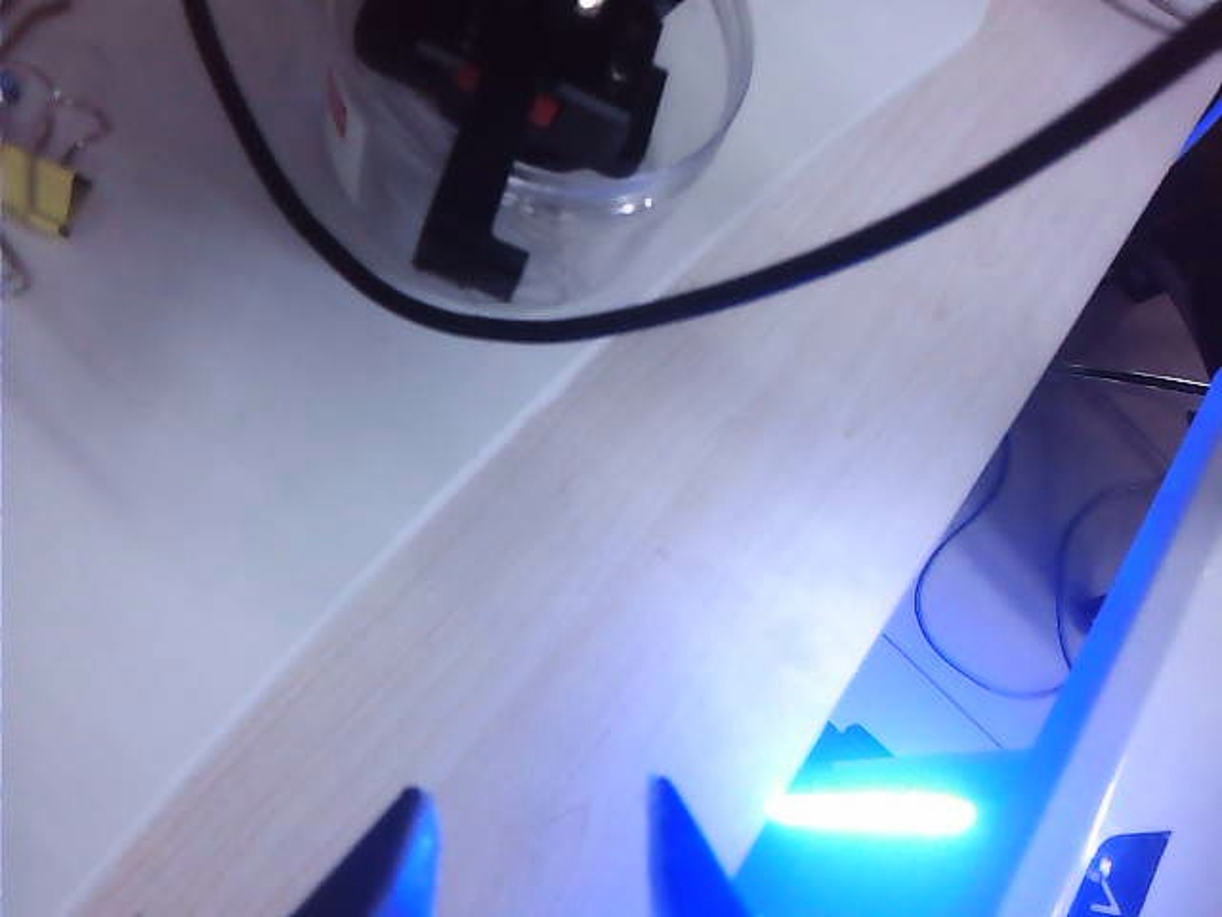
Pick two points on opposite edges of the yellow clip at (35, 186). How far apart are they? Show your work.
Actual size ≈ 1.6 cm
Edges: (21, 219), (48, 158)
Apparent size = √((48 - 21)² + (219 - 158)²) = 67 px
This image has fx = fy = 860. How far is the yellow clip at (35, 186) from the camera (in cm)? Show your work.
Depth = focal length · actual size / apparent size = 860 · 1.6 / 67 = 20.5 cm
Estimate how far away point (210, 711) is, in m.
0.200
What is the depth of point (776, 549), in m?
0.330
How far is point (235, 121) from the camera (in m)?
0.232
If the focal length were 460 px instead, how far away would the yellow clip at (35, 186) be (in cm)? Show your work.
Depth = focal length · actual size / apparent size = 460 · 1.6 / 67 = 11.0 cm
